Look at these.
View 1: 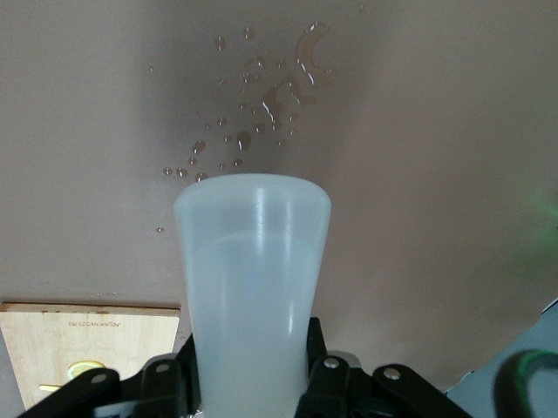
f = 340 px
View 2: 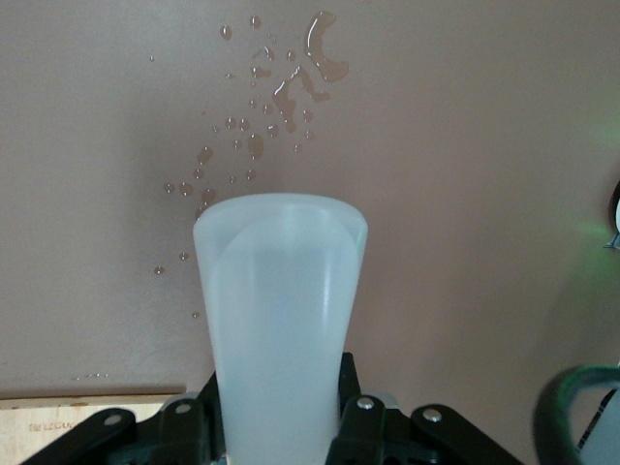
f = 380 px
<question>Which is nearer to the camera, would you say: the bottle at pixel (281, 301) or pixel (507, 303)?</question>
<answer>The bottle at pixel (281, 301), by the look of it.</answer>
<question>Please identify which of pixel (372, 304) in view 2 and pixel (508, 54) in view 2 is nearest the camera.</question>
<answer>Pixel (508, 54) in view 2 is nearer the lens.</answer>
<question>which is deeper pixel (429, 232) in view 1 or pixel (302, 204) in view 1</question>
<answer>pixel (429, 232) in view 1</answer>
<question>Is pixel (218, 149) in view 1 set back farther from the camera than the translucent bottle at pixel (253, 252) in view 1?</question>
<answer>Yes</answer>
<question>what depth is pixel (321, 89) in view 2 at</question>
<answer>The depth is 36.6 cm.</answer>
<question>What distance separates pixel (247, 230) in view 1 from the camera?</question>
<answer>Looks like 13.2 cm.</answer>
